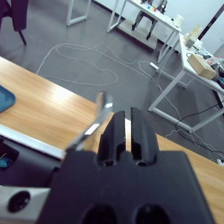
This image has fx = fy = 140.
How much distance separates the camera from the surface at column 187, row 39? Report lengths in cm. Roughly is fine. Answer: about 195 cm
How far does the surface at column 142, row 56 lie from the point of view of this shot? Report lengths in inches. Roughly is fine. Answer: about 115 in
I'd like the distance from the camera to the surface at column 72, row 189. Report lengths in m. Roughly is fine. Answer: about 0.05 m
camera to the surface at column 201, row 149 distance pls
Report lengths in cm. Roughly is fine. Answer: about 177 cm
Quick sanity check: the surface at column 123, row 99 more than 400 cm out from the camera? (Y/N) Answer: N
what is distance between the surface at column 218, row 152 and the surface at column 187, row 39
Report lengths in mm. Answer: about 1703 mm
